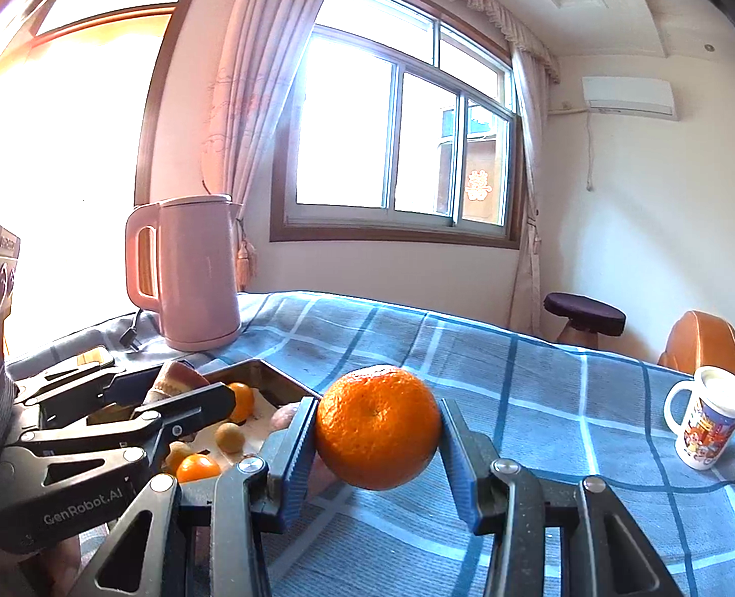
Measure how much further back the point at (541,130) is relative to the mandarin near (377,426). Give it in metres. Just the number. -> 1.69
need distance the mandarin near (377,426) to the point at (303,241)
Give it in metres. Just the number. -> 1.22
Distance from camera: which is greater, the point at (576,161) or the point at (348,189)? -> point at (576,161)
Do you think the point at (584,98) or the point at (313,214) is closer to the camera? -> point at (313,214)
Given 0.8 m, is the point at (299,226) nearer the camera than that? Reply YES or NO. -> NO
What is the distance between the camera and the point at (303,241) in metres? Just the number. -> 1.25
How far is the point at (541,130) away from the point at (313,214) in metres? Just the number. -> 1.80
